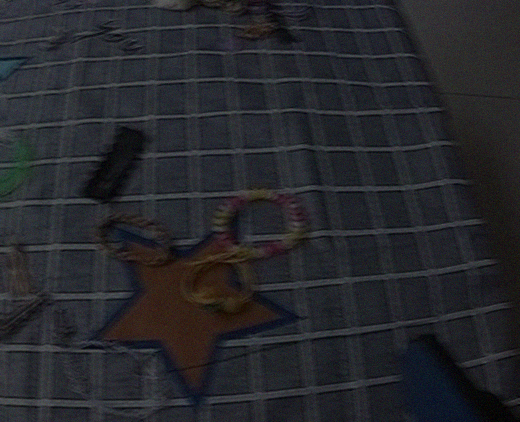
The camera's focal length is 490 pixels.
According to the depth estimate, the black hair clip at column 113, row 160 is 41.8 cm from the camera.
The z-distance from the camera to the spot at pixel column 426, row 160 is 45.6 cm.
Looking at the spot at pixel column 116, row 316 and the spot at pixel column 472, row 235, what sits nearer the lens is the spot at pixel column 116, row 316.
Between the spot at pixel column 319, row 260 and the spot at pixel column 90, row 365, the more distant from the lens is the spot at pixel column 319, row 260.
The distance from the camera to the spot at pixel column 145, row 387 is 33.7 cm.
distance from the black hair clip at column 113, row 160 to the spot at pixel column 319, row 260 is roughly 19.7 cm
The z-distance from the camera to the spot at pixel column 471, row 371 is 36.4 cm.
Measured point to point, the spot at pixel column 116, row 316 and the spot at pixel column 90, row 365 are 4.4 cm apart.
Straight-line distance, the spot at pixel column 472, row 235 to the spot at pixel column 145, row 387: 30.9 cm.
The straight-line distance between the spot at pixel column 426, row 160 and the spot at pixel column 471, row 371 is 20.1 cm.
